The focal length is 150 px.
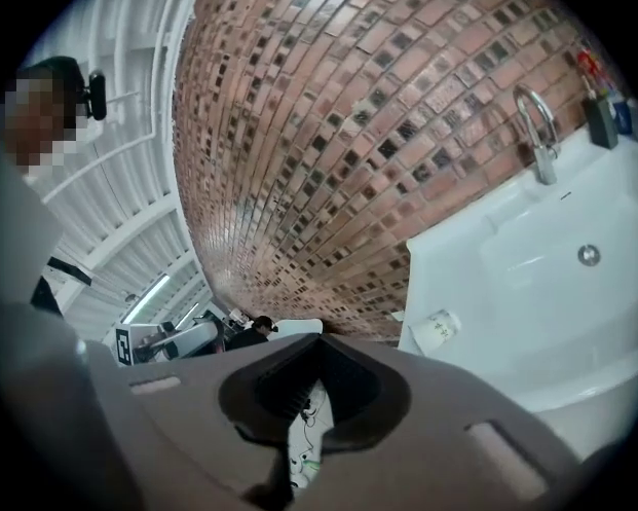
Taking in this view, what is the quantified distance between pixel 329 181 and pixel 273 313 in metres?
2.079

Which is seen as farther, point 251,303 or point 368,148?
point 251,303

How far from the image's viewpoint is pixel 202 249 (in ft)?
6.495

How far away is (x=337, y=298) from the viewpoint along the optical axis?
1045mm

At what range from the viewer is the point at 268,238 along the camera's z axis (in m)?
0.967

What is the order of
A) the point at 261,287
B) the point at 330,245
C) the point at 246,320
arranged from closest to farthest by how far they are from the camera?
the point at 330,245 → the point at 261,287 → the point at 246,320

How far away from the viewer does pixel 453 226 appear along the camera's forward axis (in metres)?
0.392

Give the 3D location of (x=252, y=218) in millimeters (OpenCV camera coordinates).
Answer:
(-419, -232, 916)

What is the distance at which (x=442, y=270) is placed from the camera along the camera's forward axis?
367mm

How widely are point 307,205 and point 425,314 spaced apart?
1.920 ft

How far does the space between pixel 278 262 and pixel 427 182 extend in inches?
38.77

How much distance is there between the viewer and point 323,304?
3.961 feet

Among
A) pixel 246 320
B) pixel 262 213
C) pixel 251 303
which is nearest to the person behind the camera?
pixel 262 213

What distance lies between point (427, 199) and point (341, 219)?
329 millimetres

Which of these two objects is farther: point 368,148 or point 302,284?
point 302,284

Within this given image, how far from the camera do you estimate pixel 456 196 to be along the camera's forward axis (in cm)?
36.4

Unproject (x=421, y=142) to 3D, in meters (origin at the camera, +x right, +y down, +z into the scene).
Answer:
(0.285, -0.315, 0.327)

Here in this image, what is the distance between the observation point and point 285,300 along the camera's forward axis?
155.5cm

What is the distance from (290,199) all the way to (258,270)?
927 mm

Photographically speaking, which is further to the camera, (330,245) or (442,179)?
(330,245)

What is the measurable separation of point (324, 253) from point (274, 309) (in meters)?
1.528

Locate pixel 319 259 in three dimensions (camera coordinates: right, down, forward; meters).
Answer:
(0.000, 0.023, 0.864)

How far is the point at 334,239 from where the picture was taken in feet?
2.344
